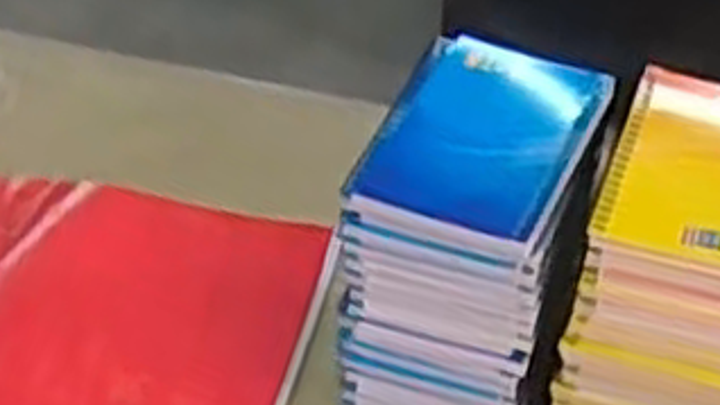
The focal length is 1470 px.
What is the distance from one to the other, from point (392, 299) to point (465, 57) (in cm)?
13.3

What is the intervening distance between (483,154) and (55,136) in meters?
0.467

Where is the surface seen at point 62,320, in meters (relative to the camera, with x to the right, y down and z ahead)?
(-0.174, 0.069, 0.874)

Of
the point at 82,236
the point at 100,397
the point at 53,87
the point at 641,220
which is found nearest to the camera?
the point at 641,220

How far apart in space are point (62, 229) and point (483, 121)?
34.4 centimetres

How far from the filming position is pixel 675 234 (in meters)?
0.664

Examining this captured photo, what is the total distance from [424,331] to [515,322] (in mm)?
52

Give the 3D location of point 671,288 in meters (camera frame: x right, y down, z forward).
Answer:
(0.143, 0.039, 0.666)

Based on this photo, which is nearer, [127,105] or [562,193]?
[562,193]

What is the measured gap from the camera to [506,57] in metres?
0.733

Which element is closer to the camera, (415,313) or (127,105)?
(415,313)

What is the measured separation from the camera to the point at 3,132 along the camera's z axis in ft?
3.442

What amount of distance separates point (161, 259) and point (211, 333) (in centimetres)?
7.0

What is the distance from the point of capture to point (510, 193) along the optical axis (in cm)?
67.1

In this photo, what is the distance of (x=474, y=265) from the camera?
26.83 inches

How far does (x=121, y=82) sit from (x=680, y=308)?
562 millimetres

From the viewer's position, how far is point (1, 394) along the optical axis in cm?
82.3

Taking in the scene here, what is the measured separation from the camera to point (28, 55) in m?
1.086

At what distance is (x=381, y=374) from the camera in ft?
2.487

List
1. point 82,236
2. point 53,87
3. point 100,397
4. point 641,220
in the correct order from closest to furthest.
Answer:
point 641,220 < point 100,397 < point 82,236 < point 53,87

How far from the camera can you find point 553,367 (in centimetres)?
73.2

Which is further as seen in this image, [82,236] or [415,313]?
[82,236]

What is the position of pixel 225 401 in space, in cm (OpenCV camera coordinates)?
(-7.6, 11.2, 83.4)
